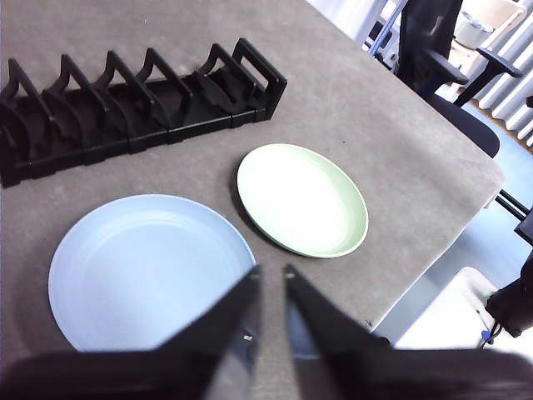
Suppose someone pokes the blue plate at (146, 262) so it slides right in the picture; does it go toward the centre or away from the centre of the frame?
Toward the centre.
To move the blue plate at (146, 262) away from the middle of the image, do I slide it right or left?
Left.
